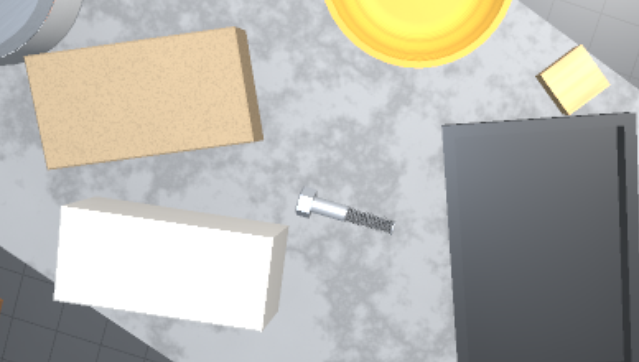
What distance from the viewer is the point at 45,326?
16.74 inches

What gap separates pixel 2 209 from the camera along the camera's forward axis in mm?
421

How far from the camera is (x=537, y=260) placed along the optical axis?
1.251 ft

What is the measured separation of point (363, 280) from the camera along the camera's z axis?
398 millimetres

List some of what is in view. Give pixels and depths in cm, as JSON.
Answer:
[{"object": "block", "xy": [572, 79], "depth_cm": 35.3}, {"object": "tray", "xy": [545, 252], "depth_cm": 38.0}, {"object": "bolt", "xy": [338, 211], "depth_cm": 38.6}, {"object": "box", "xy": [145, 97], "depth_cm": 38.2}]

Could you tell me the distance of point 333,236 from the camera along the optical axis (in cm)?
39.8
